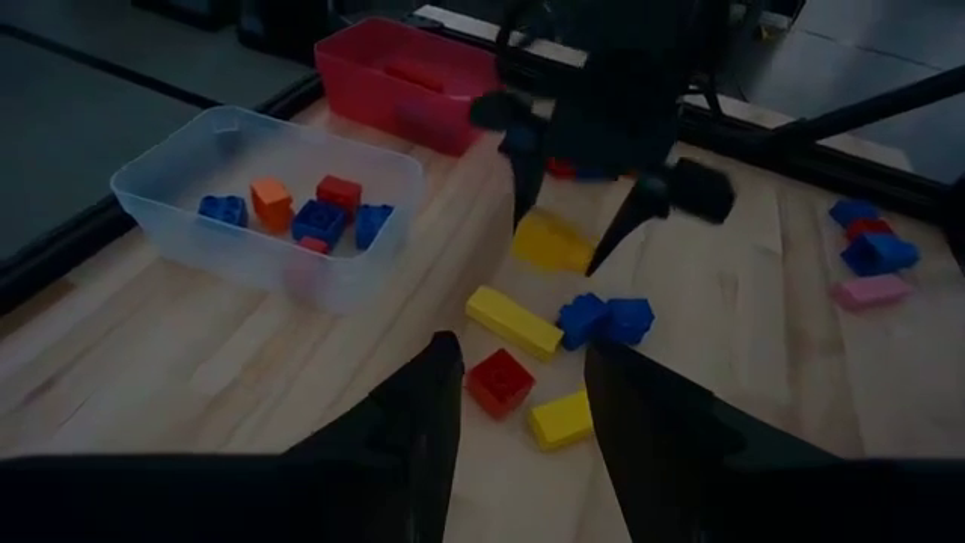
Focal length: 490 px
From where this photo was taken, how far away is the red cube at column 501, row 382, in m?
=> 0.313
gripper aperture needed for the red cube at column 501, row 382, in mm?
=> 36
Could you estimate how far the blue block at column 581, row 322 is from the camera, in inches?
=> 13.7
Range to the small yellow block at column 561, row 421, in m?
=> 0.309
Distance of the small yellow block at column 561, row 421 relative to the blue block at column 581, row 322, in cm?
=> 7.4
